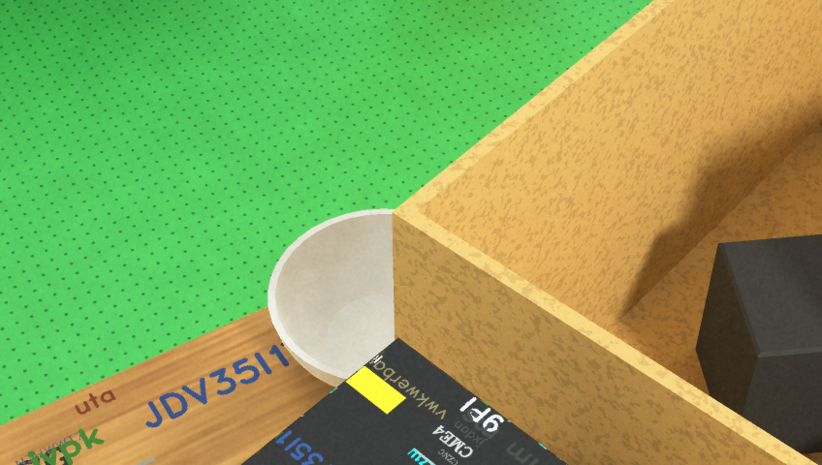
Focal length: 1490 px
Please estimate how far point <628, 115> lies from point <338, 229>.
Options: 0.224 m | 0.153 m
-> 0.153 m
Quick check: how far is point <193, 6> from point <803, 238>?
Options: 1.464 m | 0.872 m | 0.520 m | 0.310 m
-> 1.464 m
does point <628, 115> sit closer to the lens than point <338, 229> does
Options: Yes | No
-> Yes
